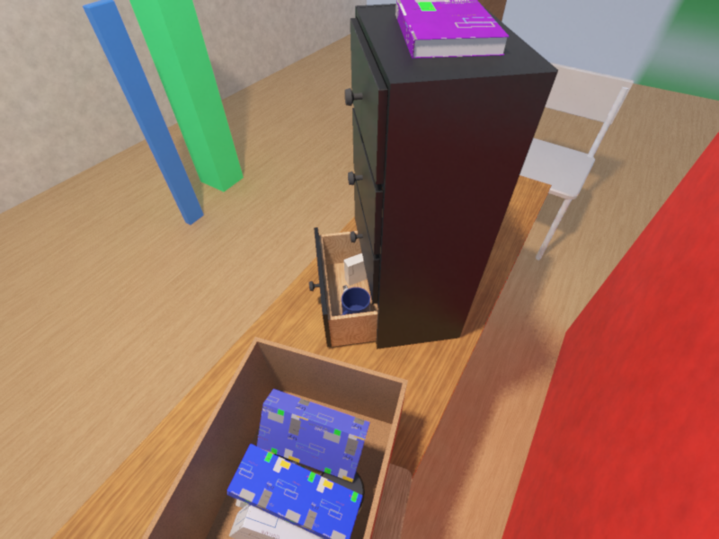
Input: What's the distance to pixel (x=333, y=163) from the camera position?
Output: 110.3 in.
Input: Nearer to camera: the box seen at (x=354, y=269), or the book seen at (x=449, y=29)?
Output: The book.
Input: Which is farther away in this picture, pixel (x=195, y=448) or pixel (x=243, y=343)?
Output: Pixel (x=243, y=343).
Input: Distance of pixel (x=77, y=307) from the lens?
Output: 77.5 in.
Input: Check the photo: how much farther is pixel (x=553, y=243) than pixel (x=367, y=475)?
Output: 58.0 in.
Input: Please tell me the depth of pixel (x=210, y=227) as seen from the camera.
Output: 92.8 in.
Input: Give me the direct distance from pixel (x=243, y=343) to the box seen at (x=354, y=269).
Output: 13.7 in.
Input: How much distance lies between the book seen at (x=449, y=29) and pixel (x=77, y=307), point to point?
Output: 87.0 in.
